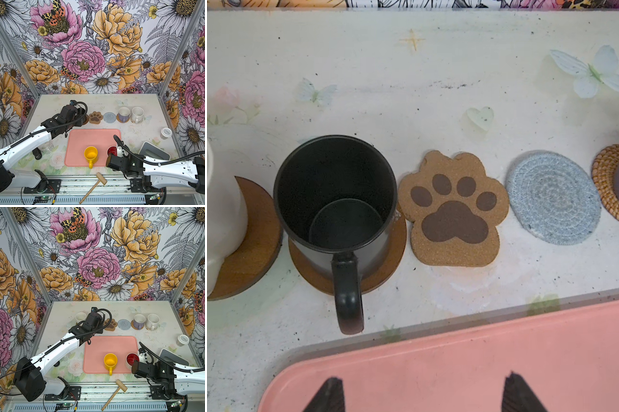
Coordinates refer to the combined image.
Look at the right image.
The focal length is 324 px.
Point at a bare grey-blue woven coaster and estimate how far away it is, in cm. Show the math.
Position in the image: (553, 195)
Edge pixels: (526, 152), (580, 243)
Size in pixels = √((580 - 526)² + (243 - 152)²) = 106 px
Real size ≈ 11.1 cm
Distance from the camera = focal length · real size / size in pixels = 324 · 11.1 / 106 = 33.9 cm
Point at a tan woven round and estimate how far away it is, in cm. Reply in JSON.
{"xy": [608, 184], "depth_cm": 37.3}
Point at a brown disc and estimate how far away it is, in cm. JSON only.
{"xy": [258, 243], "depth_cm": 28.8}
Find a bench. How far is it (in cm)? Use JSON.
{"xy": [325, 65], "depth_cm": 38.8}
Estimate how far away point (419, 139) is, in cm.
36.7
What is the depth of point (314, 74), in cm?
38.1
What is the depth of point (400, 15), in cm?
43.6
